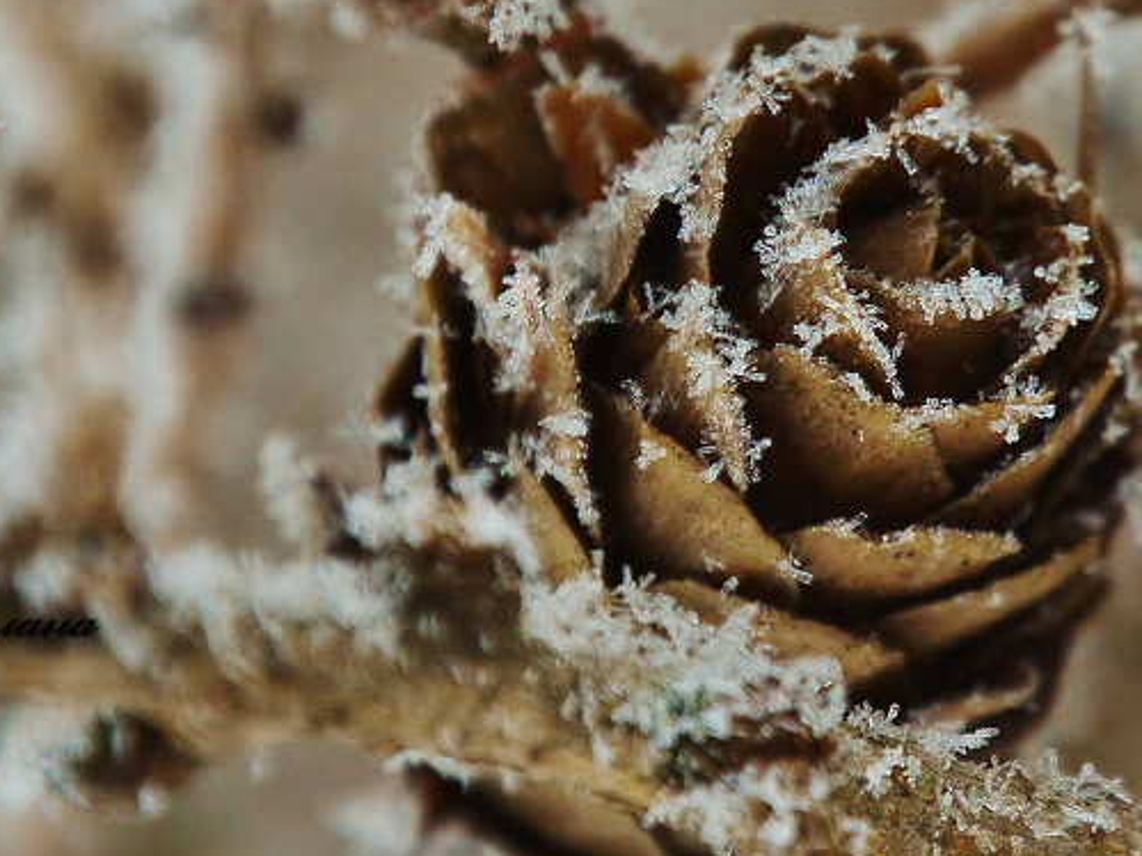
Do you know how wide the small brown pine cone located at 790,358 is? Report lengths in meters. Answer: 0.023
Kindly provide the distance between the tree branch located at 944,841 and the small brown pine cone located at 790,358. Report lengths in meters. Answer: 0.014
